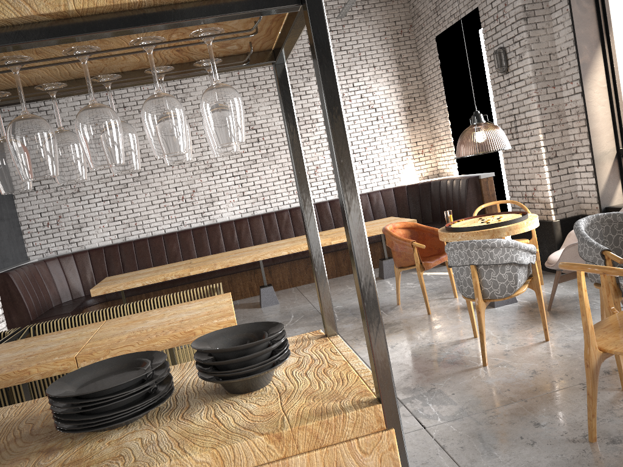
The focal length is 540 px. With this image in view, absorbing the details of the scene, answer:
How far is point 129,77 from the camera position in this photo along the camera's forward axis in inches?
59.2

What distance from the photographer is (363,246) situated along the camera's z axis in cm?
118

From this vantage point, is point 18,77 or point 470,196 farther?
point 470,196

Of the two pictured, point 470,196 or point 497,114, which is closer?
point 497,114

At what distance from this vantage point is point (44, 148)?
119 centimetres

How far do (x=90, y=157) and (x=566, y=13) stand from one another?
5.70m

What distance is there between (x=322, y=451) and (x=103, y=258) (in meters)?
7.52

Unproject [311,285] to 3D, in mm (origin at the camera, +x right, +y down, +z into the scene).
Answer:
(4, 927, 7934)

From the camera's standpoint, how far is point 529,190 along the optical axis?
621cm

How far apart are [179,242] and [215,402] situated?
7030mm

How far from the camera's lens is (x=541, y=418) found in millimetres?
3010

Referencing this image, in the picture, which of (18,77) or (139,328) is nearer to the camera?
(18,77)

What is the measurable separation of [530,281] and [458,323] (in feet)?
3.36

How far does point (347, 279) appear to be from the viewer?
7.87 meters

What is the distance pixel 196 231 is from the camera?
27.1ft

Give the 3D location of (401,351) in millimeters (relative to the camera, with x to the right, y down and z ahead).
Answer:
(746, 1076, 4485)

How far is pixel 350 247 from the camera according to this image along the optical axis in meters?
1.19

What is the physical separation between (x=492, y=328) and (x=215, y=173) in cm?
543

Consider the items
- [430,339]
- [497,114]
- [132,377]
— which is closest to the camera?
[132,377]

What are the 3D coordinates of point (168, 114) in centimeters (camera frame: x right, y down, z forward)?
(-32, -24, 122)

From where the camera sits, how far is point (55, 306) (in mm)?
7406

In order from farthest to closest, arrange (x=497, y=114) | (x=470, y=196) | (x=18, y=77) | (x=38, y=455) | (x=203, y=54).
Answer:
(x=470, y=196) > (x=497, y=114) > (x=203, y=54) > (x=38, y=455) > (x=18, y=77)

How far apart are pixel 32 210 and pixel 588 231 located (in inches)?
301
